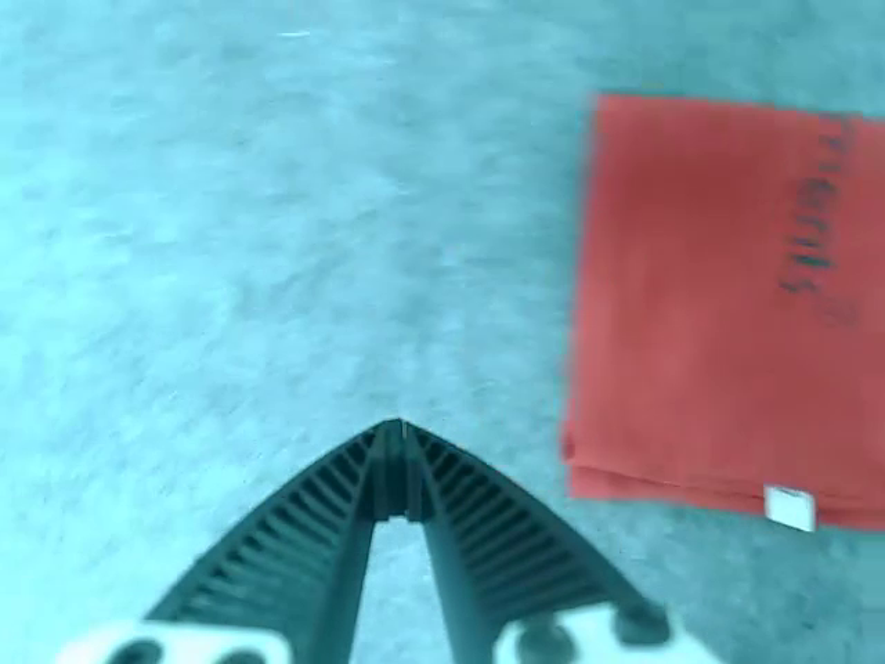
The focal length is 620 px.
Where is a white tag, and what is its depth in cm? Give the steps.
Position in the image: (788, 505)
Edges: (786, 524), (793, 490)
Size in pixels = √((793 - 786)² + (524 - 490)²) = 35 px
True size ≈ 1.3 cm
Distance from the camera = focal length · true size / size in pixels = 620 · 1.3 / 35 = 23.0 cm
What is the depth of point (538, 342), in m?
0.248
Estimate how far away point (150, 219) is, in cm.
25.7
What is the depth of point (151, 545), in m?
0.267
